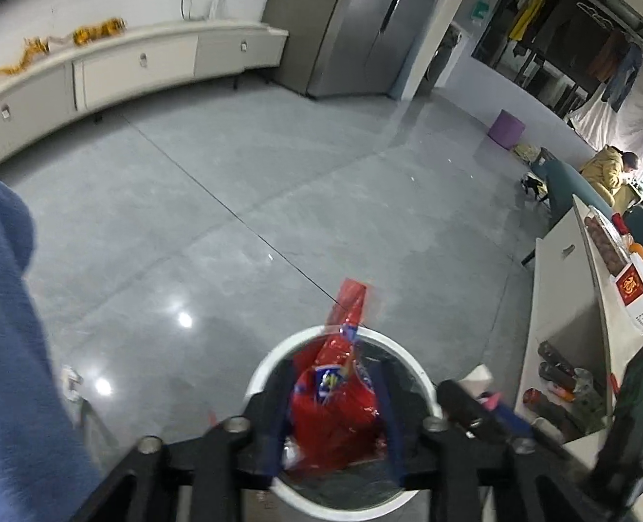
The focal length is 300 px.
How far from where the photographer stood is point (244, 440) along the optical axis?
0.068 m

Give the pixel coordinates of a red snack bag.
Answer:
(336,400)

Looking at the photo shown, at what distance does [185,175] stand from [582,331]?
1270mm

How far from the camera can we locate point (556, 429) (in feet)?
1.524

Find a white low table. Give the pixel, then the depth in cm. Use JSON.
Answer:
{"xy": [579, 332], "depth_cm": 54.4}

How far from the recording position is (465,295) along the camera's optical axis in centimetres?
89.0

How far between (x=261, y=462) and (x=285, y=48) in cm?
194.8

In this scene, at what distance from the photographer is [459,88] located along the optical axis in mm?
2870

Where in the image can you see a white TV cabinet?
[121, 69]

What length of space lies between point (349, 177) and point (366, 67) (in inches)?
44.15

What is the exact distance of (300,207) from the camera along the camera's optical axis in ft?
3.053

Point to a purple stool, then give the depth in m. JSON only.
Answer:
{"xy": [506, 128], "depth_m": 2.422}

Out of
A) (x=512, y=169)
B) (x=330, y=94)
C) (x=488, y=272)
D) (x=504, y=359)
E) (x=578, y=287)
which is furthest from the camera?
(x=512, y=169)

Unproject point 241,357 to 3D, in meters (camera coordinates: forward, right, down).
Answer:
(0.577, -0.167, 0.196)

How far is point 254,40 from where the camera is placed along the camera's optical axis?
50.11 inches

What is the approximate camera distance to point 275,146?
3.755ft

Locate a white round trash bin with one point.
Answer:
(263,376)

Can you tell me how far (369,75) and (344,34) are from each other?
1.645ft

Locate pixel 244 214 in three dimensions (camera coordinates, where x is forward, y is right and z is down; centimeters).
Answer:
(84.5, -22.5, -13.7)

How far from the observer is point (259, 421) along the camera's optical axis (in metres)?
0.077

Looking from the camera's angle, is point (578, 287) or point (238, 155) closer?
point (578, 287)

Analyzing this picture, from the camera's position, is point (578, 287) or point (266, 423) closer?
point (266, 423)
